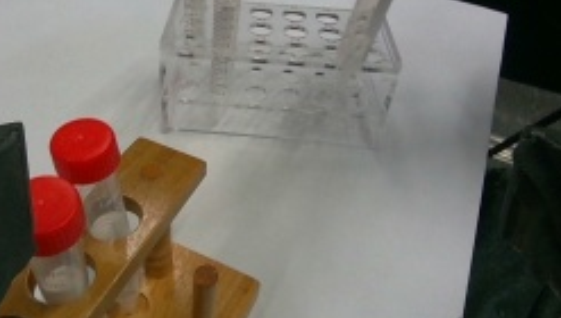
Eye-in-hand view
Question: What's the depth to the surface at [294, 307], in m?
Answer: That's 0.266m.

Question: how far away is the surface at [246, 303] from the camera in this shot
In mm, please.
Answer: Somewhere near 248mm.

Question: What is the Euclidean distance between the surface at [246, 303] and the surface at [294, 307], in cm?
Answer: Roughly 3.1cm in a straight line.

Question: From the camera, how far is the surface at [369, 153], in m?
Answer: It's roughly 0.363m from the lens.

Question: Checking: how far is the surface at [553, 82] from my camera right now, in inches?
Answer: Depth: 52.8in.

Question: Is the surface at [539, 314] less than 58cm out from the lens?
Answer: Yep

